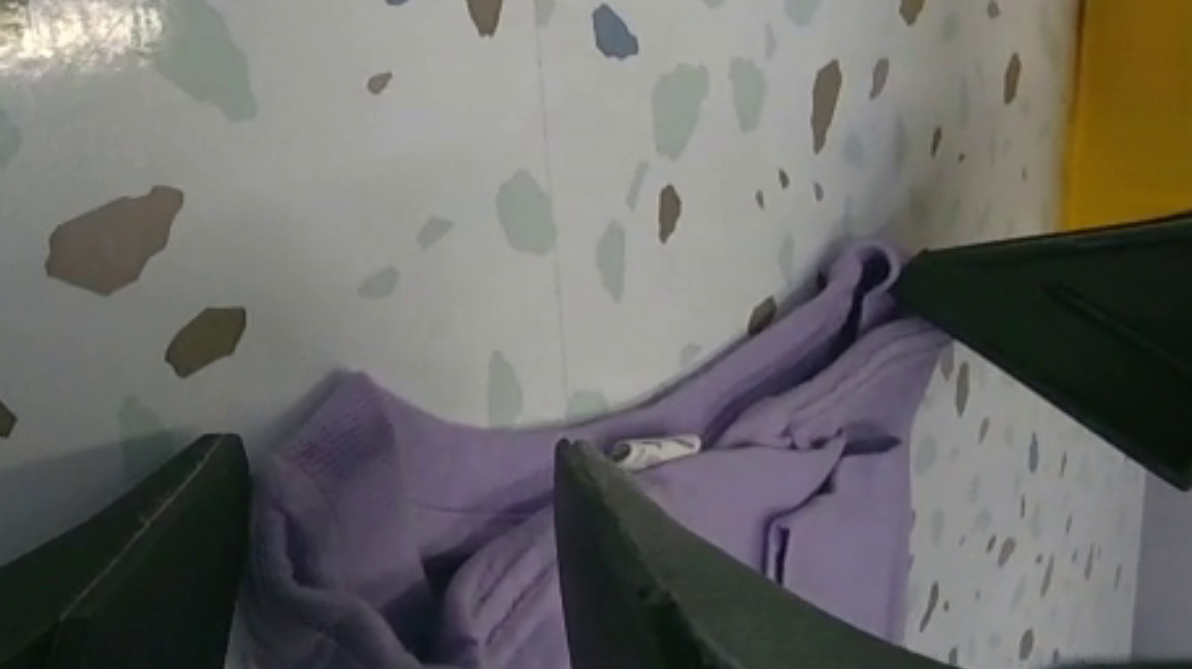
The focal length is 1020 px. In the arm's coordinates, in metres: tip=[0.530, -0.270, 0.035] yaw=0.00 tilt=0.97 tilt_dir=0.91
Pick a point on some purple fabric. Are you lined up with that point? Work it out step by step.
Purple fabric: pixel (411, 662)
Where the gripper would land if it went straight down: (327, 429)
Gap right in the picture ≈ 0.001 m
Gap up in the picture ≈ -0.032 m
Picture right, in the arm's axes = (cos(yaw), sin(yaw)) = (cos(0.00), sin(0.00)) = (1.000, 0.000)
Picture up, in the arm's axes = (-sin(yaw), cos(yaw)) = (0.000, 1.000)
Move = gap right · picture right + gap up · picture up = 0.001 · (1.000, 0.000) + (-0.032) · (0.000, 1.000) = (0.001, -0.032) m
Target = tip + move = (0.530, -0.270) + (0.001, -0.032) = (0.531, -0.302) m
Distance to move = √(0.001² + (-0.032)²) = 0.032 m
Lined up (within 0.02 m)? 0.032 ≥ 0.02, so no
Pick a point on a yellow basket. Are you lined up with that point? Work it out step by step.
Yellow basket: pixel (1177, 14)
Where the gripper would land if it went straight down: (327, 429)
Gap right in the picture ≈ 0.365 m
Gap up in the picture ≈ 0.095 m
Picture right, in the arm's axes = (cos(yaw), sin(yaw)) = (cos(0.00), sin(0.00)) = (1.000, 0.000)
Picture up, in the arm's axes = (-sin(yaw), cos(yaw)) = (0.000, 1.000)
Move = gap right · picture right + gap up · picture up = 0.365 · (1.000, 0.000) + 0.095 · (0.000, 1.000) = (0.365, 0.095) m
Target = tip + move = (0.530, -0.270) + (0.365, 0.095) = (0.895, -0.175) m
Distance to move = √(0.365² + 0.095²) = 0.377 m
Lined up (within 0.02 m)? 0.377 ≥ 0.02, so no
